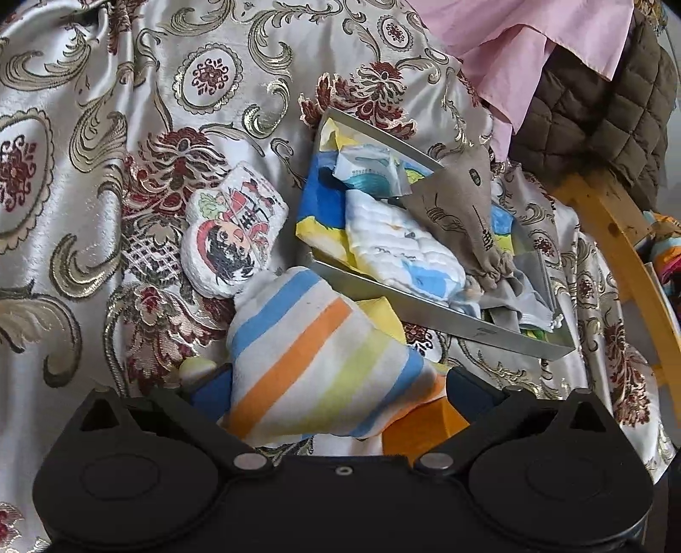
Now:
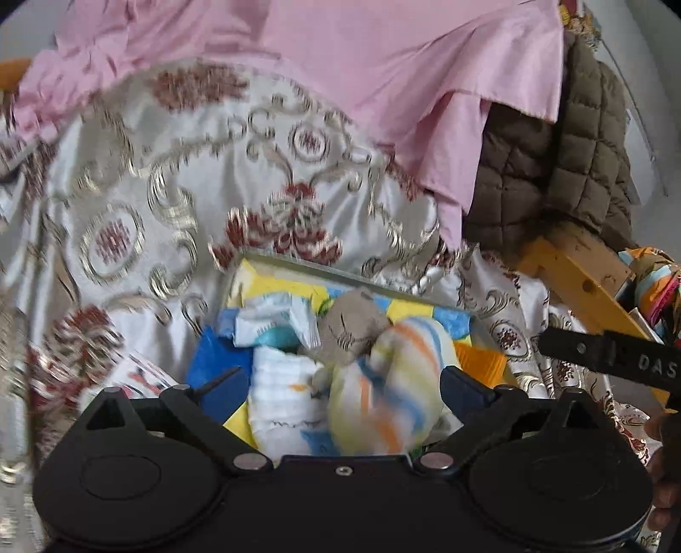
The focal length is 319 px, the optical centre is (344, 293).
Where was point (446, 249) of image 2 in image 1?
[493, 158]
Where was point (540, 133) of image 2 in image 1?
[595, 85]
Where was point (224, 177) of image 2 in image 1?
[322, 42]
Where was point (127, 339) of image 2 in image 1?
[228, 158]
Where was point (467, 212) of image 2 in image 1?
[515, 132]
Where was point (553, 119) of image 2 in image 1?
[609, 78]
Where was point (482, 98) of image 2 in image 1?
[548, 39]
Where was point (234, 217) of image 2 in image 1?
[325, 79]
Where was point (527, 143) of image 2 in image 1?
[580, 90]
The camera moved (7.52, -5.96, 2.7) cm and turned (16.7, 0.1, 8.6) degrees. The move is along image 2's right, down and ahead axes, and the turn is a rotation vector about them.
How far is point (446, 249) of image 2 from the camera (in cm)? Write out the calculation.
Match in image 1: (493, 158)
Lens distortion: too large to triangulate
Depth ≈ 59.2 cm
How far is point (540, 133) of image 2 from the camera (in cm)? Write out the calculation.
Match in image 1: (595, 85)
Lens distortion: too large to triangulate
Depth ≈ 53.8 cm
